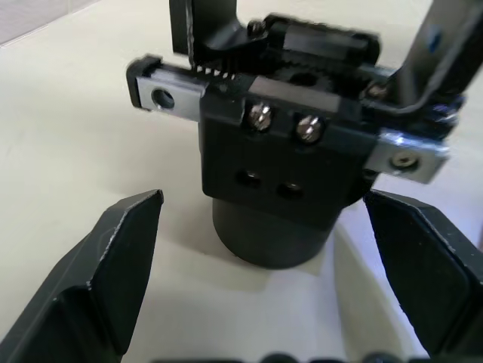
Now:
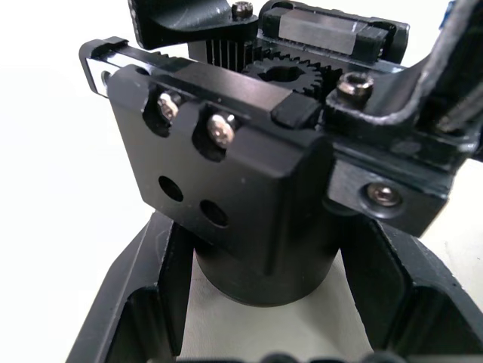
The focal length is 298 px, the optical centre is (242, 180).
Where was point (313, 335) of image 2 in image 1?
[308, 294]
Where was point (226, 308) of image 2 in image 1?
[238, 268]
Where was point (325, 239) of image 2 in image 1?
on the gripper
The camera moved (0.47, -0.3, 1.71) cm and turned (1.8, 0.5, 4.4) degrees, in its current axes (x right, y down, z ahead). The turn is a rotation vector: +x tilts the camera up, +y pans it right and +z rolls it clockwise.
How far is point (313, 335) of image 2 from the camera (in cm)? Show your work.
Same point in image 1: (308, 294)
Lens distortion: small
Without the rotation = (308, 294) rotated by (-1.8, -0.5, -4.4) degrees = (315, 299)
Parallax in y = 299 - 335 = -36 px
Pixels from centre = 299 - 180 = 119 px
Depth = (focal length · move down - pixels from centre · move ahead) / parallax = (298 · (-0.3) - 119 · 1.71) / (-36) = (-89.4 - 203.49) / (-36) = -292.89 / (-36) = 8.1 cm
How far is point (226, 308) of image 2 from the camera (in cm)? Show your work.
Same point in image 1: (238, 268)
Lens distortion: small
Without the rotation = (238, 268) rotated by (-1.8, -0.5, -4.4) degrees = (243, 278)
Parallax in y = 278 - 308 = -30 px
Pixels from centre = 278 - 180 = 98 px
Depth = (focal length · move down - pixels from centre · move ahead) / parallax = (298 · (-0.3) - 98 · 1.71) / (-30) = (-89.4 - 167.58) / (-30) = -256.98 / (-30) = 8.6 cm
